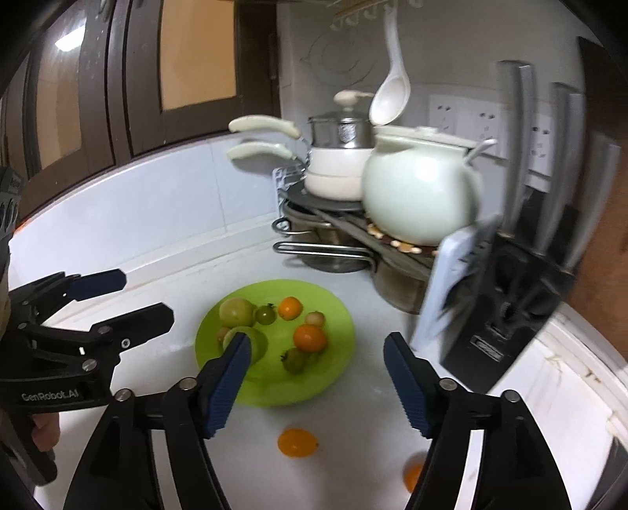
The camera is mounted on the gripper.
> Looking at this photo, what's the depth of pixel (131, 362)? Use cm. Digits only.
27.5
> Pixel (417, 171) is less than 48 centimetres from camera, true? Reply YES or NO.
YES
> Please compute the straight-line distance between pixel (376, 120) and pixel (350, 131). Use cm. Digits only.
4.8
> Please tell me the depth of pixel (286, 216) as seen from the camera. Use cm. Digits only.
41.9
